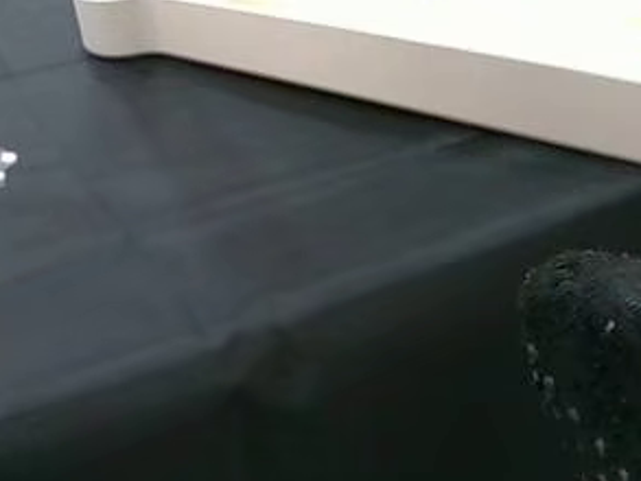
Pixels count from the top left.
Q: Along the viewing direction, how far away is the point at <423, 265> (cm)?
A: 30.6 centimeters
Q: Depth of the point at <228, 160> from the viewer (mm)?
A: 373 millimeters
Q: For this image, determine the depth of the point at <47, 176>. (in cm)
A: 36.8 centimeters
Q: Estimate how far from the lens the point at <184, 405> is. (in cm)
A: 25.9 centimeters
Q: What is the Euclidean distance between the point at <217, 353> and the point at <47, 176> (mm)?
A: 140 millimeters
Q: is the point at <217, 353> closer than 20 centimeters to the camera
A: No
